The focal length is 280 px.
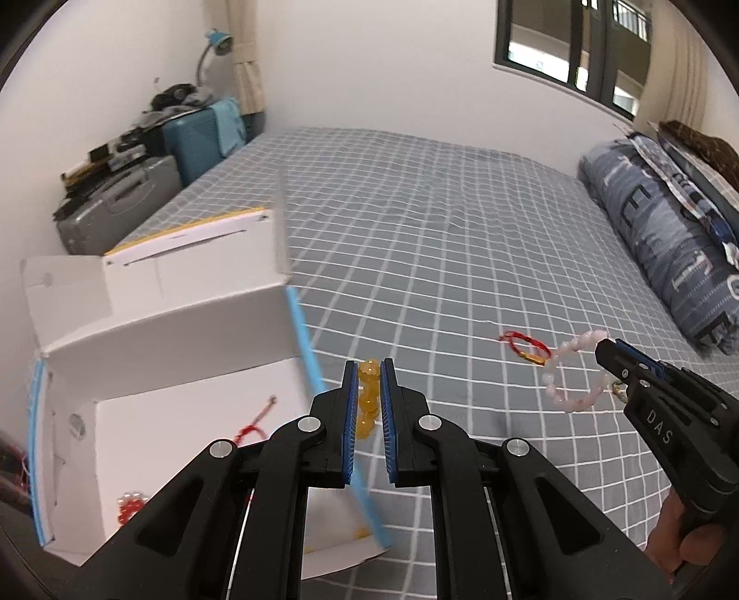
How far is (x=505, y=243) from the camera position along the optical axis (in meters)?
0.585

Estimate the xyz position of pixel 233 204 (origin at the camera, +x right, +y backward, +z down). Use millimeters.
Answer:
(-354, -662, -261)

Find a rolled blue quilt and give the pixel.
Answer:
(660,239)

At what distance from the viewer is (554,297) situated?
45.6 centimetres

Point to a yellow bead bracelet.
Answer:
(368, 397)

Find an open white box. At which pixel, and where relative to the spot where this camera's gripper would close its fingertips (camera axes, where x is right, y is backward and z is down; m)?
(175, 333), offset (-0.188, -0.102, -0.005)

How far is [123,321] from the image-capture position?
7.84 inches

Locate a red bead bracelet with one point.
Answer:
[131,506]

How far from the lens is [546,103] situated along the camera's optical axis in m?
0.742

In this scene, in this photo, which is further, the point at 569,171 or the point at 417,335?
the point at 569,171

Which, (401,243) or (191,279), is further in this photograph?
(401,243)

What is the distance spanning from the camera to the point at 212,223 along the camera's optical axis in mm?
411

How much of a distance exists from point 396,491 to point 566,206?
985mm

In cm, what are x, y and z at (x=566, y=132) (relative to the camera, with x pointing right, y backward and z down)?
(81.6, -79.0, -70.0)

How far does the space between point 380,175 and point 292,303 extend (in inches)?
27.48

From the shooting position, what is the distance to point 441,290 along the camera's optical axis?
44.9cm

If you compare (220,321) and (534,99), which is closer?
(220,321)

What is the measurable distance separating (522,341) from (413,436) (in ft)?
1.215

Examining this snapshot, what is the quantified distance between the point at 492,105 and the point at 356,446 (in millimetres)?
1187

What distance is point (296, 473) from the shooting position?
56 millimetres

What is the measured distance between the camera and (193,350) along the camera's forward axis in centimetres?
25.7

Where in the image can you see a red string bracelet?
(252,427)
